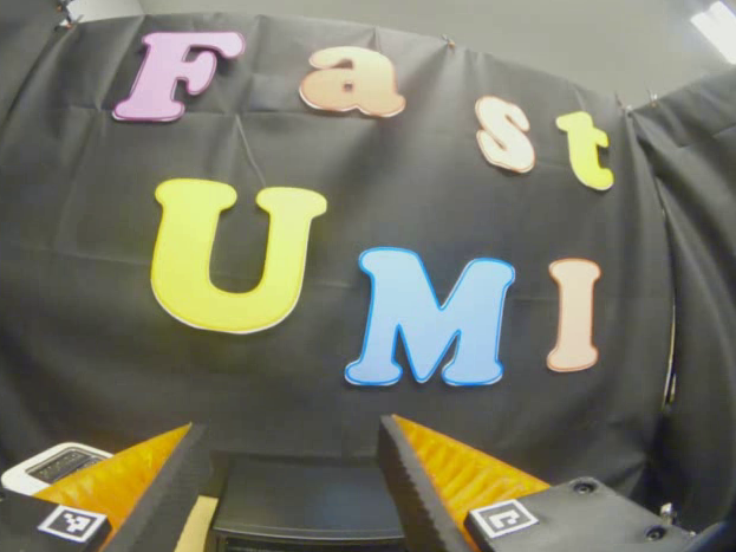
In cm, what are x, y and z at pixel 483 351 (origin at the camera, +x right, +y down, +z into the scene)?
(26.2, 18.8, 79.8)

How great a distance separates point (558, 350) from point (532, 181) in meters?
0.488

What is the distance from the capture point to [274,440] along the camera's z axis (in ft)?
2.226

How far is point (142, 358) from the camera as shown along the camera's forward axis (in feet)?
2.079

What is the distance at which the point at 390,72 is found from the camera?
0.882 meters

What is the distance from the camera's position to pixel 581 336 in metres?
0.871

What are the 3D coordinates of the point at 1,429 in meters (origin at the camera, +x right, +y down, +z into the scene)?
(-0.793, 0.431, 0.479)

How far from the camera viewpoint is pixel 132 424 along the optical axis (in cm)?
60.7

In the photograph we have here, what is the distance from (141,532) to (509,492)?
10.5 centimetres

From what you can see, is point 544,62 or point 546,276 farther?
point 544,62

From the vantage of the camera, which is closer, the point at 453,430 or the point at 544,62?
the point at 453,430

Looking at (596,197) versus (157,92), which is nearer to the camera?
(157,92)

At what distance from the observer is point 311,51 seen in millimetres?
860

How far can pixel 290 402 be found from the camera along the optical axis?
0.697 metres

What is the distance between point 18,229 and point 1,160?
240 mm

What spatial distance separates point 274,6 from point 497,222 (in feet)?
6.878

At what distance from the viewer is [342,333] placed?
74.6cm

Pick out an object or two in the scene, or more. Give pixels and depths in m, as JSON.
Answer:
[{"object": "black electric oven", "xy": [303, 517], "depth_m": 0.419}]
